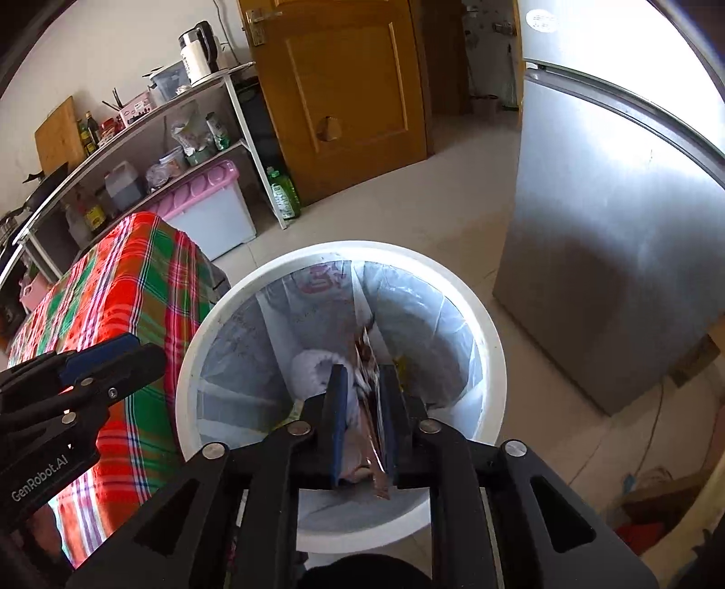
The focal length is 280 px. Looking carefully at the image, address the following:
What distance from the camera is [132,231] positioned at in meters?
0.32

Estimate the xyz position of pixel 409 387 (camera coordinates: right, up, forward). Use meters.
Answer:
(0.060, -0.100, 0.328)

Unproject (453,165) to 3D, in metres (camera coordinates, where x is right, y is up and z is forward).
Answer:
(0.509, 0.763, 1.326)

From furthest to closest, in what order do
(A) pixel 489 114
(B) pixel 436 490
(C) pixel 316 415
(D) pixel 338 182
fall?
(A) pixel 489 114
(D) pixel 338 182
(C) pixel 316 415
(B) pixel 436 490

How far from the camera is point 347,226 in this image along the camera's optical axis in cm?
108.1

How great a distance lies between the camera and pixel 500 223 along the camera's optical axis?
977mm

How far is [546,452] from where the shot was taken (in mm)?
450

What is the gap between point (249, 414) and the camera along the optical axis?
0.24m

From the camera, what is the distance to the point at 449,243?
3.105ft

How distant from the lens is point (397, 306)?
10.54 inches

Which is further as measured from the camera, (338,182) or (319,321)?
(338,182)

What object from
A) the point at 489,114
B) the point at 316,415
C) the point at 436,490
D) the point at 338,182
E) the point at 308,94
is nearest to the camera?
the point at 436,490

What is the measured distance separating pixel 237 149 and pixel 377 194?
2.305ft

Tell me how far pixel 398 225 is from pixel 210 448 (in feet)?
3.47

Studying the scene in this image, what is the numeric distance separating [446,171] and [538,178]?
1016mm

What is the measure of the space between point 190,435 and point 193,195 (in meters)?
1.03

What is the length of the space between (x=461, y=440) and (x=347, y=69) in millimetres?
1304

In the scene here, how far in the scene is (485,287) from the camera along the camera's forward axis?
2.602ft

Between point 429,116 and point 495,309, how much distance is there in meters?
1.12

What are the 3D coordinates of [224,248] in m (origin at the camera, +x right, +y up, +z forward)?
(-0.582, 0.244, 1.086)

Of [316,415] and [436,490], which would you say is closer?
[436,490]

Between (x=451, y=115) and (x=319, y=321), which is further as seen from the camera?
(x=451, y=115)

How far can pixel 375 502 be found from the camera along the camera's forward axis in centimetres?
16.6
